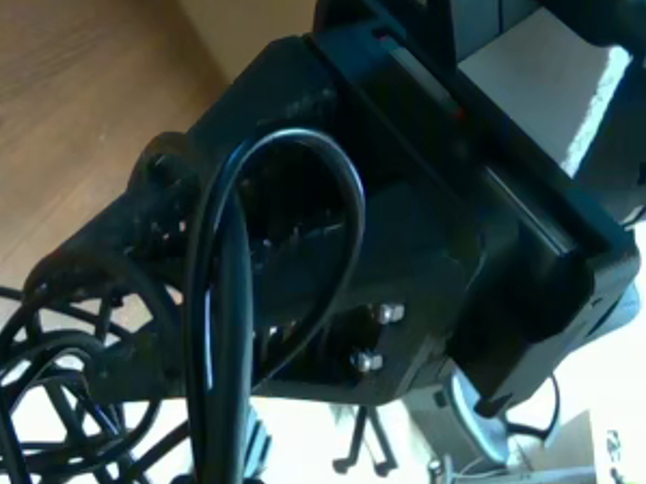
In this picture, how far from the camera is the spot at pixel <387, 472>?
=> Approx. 278.1 cm
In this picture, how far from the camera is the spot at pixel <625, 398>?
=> Approx. 313.2 cm
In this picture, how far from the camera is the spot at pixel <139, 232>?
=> Approx. 15.0 cm
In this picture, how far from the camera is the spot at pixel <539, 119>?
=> Approx. 16.6 cm
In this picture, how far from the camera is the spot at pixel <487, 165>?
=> Approx. 15.0 cm
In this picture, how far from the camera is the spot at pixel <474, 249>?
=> Approx. 13.9 cm
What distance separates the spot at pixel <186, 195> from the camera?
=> Approx. 15.0 cm
